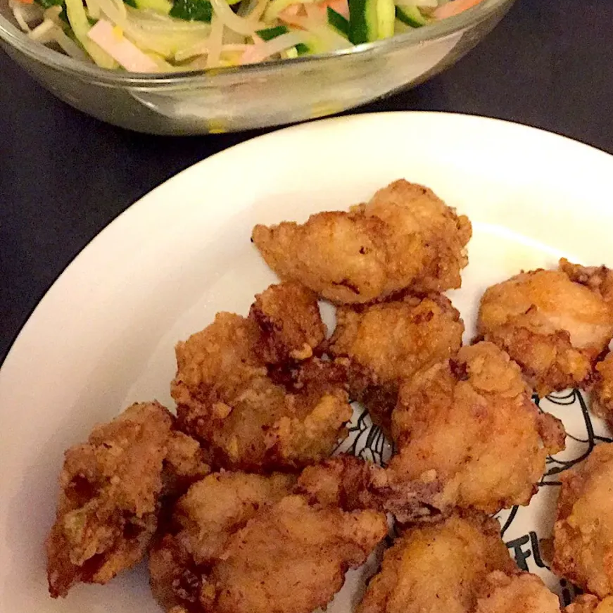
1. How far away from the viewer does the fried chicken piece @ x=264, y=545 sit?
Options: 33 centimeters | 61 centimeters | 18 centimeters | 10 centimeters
33 centimeters
